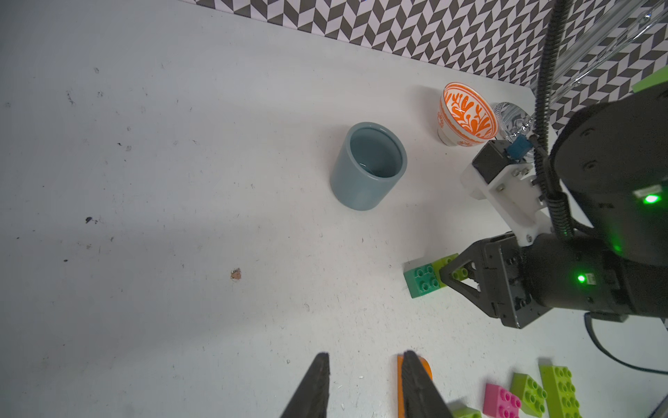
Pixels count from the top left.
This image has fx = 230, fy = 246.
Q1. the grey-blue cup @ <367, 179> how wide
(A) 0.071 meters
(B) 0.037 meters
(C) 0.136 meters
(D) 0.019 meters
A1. A

